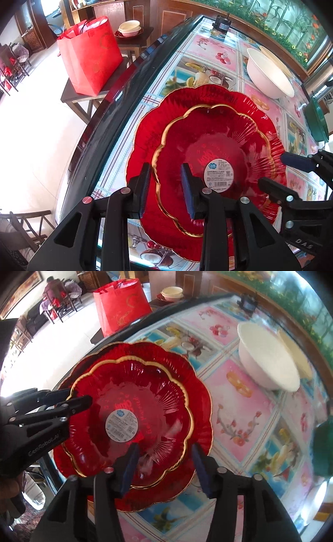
Estimate the distance between the camera and the round white label at column 218, row 174. Report lengths in cm. Just the number.
=> 14.0
Give the depth of the spot at pixel column 110, row 75 relative to the camera. Report lengths in cm. Just the number.
=> 47.3
Nearer to camera: the spot at pixel column 261, row 98, or the small red scalloped plate at column 218, row 146?
=> small red scalloped plate at column 218, row 146
What is the direct line distance between the larger red plate at column 187, row 101 and the small red scalloped plate at column 218, row 146 in cm? Just the number.
=> 6.9
